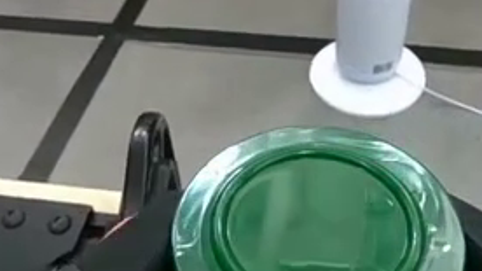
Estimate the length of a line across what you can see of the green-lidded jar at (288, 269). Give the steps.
Real size ≈ 4.0 cm
Endpoints: (177, 269), (461, 269)
Size in pixels = 461 − 177 = 284 px
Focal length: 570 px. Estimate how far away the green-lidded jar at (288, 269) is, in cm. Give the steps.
Depth = focal length × real size / size in pixels = 570 × 4.0 / 284 = 8.0 cm
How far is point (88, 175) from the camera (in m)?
1.344
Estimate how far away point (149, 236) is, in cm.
8.4
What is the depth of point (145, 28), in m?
1.709
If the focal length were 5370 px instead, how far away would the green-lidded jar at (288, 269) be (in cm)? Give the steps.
Depth = focal length × real size / size in pixels = 5370 × 4.0 / 284 = 75.6 cm
